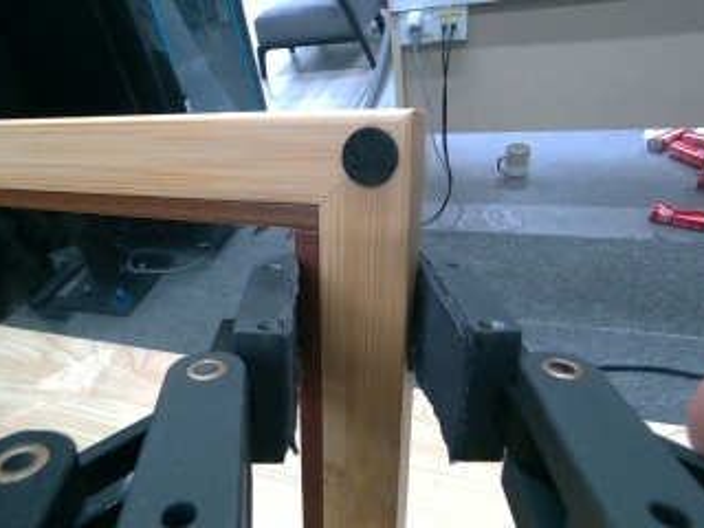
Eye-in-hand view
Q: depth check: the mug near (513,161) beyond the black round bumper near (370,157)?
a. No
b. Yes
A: b. Yes
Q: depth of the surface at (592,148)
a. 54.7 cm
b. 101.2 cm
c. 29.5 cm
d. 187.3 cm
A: d. 187.3 cm
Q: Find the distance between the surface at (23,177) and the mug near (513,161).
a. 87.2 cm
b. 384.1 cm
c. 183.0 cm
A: c. 183.0 cm
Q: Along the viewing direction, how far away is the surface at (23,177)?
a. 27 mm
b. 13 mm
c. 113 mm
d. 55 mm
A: c. 113 mm
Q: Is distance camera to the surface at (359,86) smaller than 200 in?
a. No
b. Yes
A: b. Yes
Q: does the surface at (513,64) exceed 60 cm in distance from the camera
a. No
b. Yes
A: b. Yes
